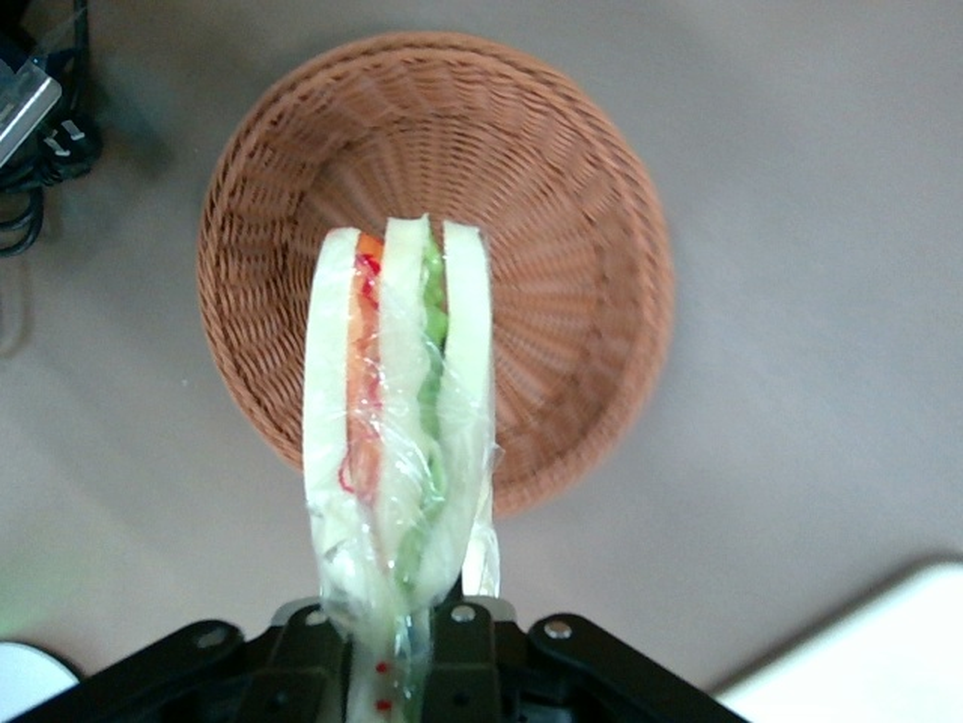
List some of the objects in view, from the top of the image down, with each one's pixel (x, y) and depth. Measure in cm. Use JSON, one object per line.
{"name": "brown wicker basket", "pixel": [486, 134], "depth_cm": 35.8}
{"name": "white rectangular object", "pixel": [899, 657], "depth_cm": 41.8}

